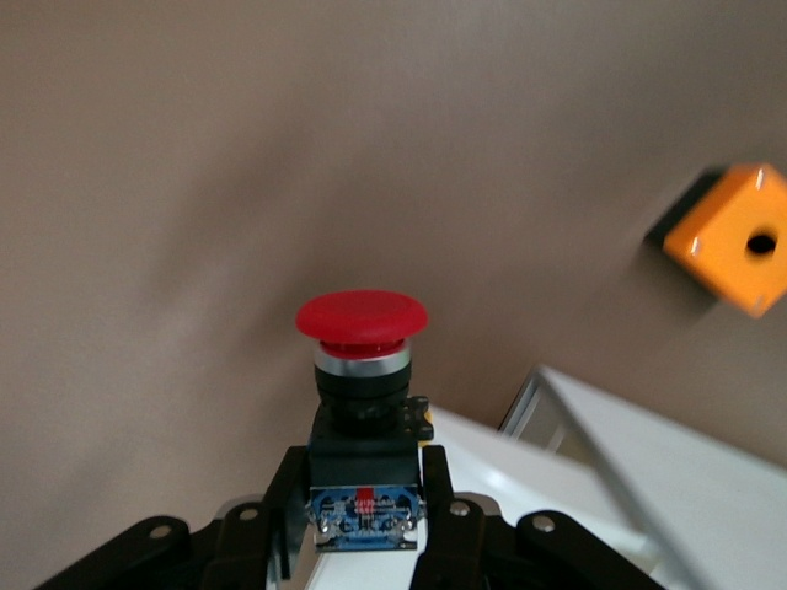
**Question:** Along the viewing direction, how far away is the red cap @ [359, 325]?
**Answer:** 0.130m

**Question:** Longest side of the red cap @ [359, 325] — how long?
**Answer:** 0.037m

